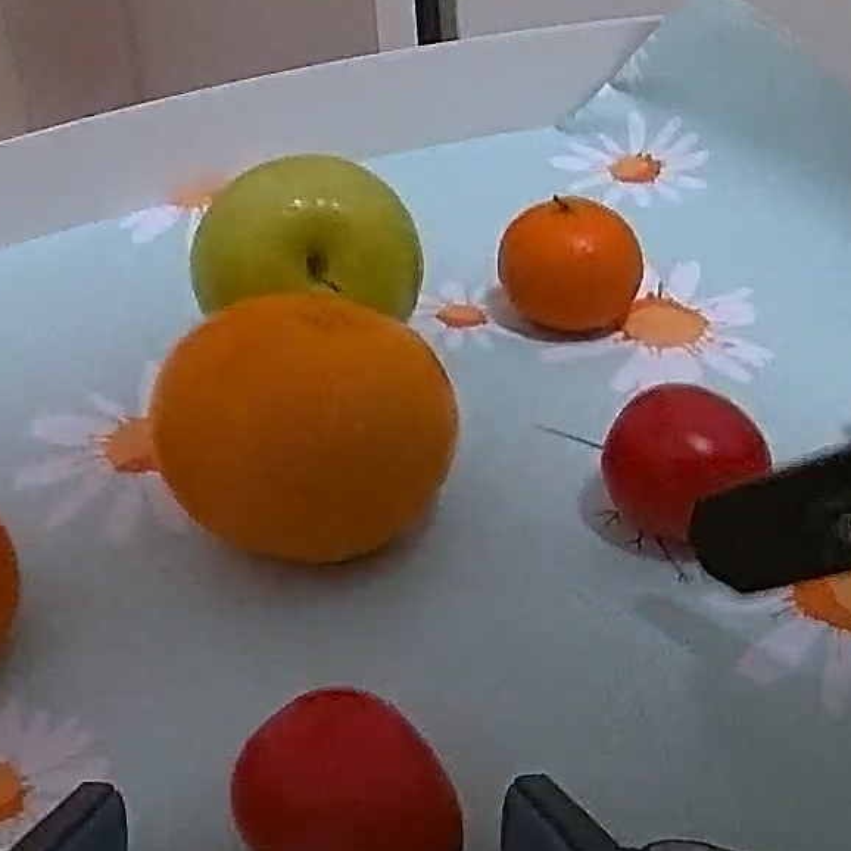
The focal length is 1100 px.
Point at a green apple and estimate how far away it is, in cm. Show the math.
Location: (301, 224)
Opposite edges: (198, 232), (417, 237)
Size in the image = √((417 − 198)² + (237 − 232)²) = 219 px
Actual size ≈ 5.1 cm
Distance = focal length × actual size / size in the image = 1100 × 5.1 / 219 = 25.6 cm
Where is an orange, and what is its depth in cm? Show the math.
Location: (301, 417)
Opposite edges: (161, 371), (440, 483)
Size in the image = √((440 − 161)² + (483 − 371)²) = 301 px
Actual size ≈ 5.6 cm
Distance = focal length × actual size / size in the image = 1100 × 5.6 / 301 = 20.5 cm
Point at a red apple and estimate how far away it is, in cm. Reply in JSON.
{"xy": [342, 801], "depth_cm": 14.8}
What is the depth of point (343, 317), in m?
0.204
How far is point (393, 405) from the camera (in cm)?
19.6
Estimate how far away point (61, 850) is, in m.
0.120
